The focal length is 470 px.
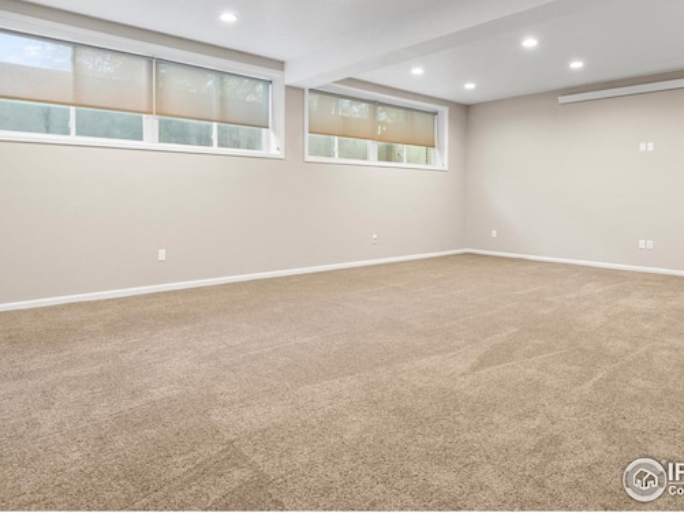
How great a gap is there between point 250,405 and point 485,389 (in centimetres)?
120

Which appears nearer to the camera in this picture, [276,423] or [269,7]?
[276,423]

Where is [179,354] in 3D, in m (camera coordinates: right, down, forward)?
(-1.04, 0.62, 3.09)

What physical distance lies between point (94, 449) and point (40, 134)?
349cm

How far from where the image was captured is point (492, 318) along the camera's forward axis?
3895mm

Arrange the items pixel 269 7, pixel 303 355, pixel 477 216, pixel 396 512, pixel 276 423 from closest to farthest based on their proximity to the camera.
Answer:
1. pixel 396 512
2. pixel 276 423
3. pixel 303 355
4. pixel 269 7
5. pixel 477 216

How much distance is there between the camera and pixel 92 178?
4.52 m

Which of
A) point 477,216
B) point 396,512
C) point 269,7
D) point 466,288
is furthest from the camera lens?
point 477,216

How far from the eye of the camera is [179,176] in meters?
5.09

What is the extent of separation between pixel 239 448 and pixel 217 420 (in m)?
0.29

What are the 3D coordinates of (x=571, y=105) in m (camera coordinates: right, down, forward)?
(3.46, -2.27, 6.92)

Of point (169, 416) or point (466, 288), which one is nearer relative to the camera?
point (169, 416)

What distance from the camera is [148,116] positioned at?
4.92m

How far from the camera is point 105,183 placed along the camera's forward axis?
15.1 ft

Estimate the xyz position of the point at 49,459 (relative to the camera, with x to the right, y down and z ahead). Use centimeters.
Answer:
(-111, 77, 185)

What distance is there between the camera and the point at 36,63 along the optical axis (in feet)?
13.8

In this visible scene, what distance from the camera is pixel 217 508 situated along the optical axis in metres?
1.54

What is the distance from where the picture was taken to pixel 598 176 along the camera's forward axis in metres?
6.71

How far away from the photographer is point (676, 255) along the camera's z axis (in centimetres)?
604

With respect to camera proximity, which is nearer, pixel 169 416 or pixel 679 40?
pixel 169 416

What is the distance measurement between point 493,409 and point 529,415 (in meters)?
0.16

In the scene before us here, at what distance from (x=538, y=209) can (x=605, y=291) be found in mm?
2734

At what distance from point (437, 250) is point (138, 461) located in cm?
670
